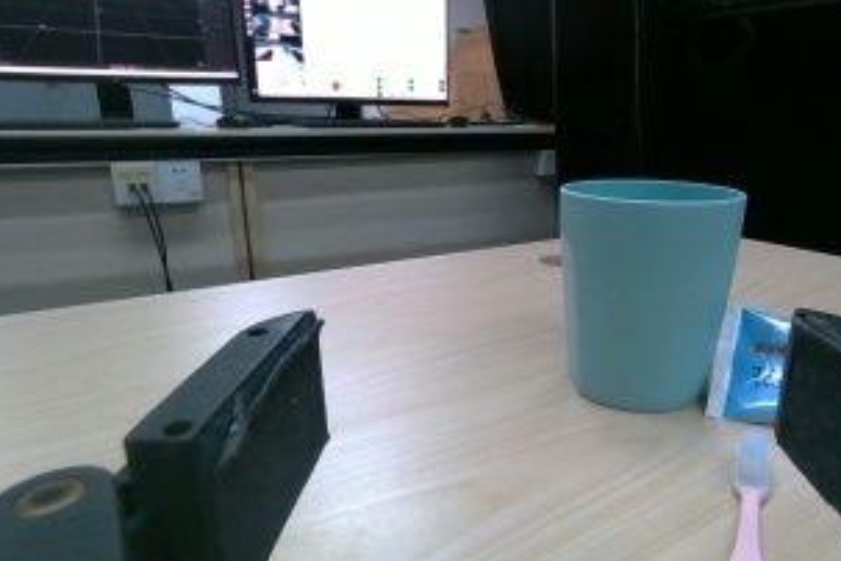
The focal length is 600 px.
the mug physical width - 7.4 cm
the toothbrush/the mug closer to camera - the toothbrush
